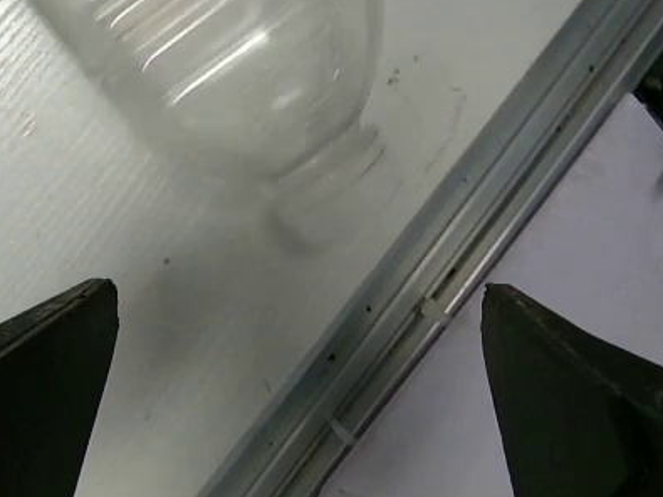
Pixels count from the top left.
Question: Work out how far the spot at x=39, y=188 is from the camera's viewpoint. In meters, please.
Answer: 0.221 meters

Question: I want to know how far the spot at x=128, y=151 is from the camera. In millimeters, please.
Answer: 227 millimeters

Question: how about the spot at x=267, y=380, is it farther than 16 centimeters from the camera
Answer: yes

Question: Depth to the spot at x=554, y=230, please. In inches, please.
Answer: 11.2 inches

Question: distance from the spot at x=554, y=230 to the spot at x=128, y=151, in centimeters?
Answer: 17.8 centimeters

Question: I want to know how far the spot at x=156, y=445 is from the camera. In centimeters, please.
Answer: 25.3 centimeters

